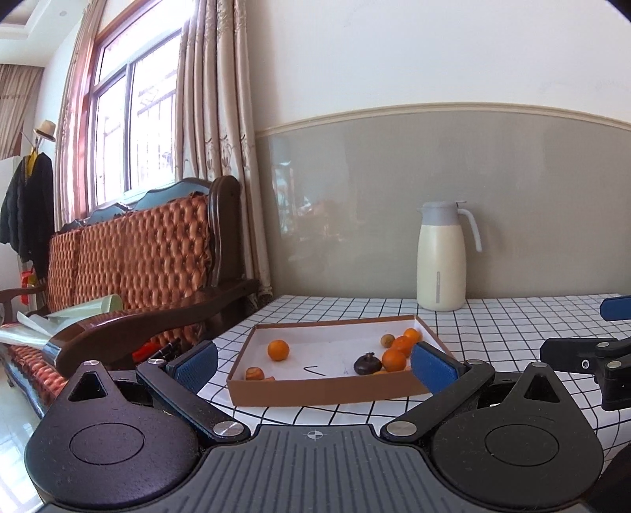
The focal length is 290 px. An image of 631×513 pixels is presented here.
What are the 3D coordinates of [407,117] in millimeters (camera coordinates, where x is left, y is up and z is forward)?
(-270, 454, 751)

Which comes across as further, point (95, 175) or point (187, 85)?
point (95, 175)

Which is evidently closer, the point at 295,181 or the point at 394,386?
the point at 394,386

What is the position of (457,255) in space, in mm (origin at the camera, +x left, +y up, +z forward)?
(-348, 43, 666)

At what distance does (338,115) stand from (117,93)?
65.02 inches

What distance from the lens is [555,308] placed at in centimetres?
58.5

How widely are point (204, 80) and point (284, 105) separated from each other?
327mm

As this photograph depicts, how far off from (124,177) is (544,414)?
180.5 centimetres

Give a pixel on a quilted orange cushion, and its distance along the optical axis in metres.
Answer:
(130, 257), 0.980 metres

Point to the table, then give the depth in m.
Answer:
(513, 328), 0.541 m

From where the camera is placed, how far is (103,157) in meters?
1.559

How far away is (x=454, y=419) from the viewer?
0.061 metres

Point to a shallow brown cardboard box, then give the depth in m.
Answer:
(327, 391), 0.383 m

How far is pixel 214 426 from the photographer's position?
0.200 ft

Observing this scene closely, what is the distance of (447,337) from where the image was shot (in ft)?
1.818

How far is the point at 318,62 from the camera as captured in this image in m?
0.815

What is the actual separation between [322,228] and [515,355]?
65.8cm

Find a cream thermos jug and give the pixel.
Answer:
(441, 257)

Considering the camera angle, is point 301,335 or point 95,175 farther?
point 95,175

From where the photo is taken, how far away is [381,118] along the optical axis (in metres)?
0.777

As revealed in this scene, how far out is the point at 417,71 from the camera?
0.714 metres

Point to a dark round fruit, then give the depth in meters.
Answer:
[367, 364], 0.447 meters

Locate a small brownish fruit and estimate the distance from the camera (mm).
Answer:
[387, 340], 532 mm
